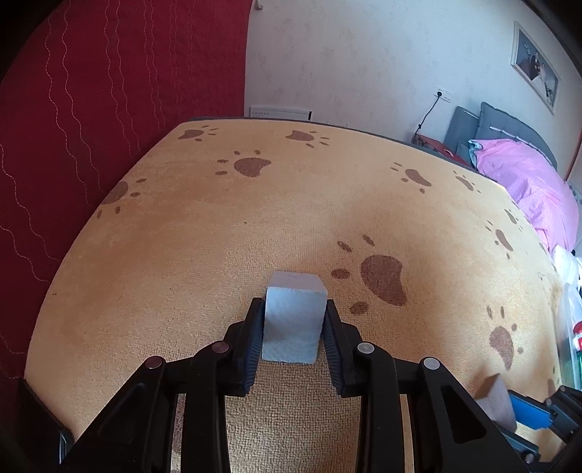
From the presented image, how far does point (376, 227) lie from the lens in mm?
185

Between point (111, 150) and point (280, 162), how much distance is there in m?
0.210

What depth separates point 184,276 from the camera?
135 millimetres

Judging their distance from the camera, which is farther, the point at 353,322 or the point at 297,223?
the point at 297,223

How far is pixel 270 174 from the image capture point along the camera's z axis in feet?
0.721

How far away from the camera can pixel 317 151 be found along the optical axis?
26.7 cm

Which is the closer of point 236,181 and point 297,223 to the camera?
point 297,223

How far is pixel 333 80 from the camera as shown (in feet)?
3.663

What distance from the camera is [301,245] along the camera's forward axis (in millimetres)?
162

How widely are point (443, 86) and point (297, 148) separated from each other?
1681 mm

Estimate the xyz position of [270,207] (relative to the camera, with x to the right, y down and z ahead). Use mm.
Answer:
(-18, -33, 186)

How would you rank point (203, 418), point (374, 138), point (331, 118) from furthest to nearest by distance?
point (331, 118), point (374, 138), point (203, 418)

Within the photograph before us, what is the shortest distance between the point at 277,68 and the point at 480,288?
1.484 m

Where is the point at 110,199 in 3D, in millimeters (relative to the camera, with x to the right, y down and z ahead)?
(-193, -51, 177)

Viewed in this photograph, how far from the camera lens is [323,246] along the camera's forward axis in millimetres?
165

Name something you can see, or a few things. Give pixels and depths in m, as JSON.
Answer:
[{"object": "pale grey block", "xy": [294, 320], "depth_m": 0.106}, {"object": "orange paw-print cloth", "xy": [255, 226], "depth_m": 0.170}]

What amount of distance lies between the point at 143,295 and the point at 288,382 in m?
0.104

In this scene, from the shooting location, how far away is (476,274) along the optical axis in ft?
0.539
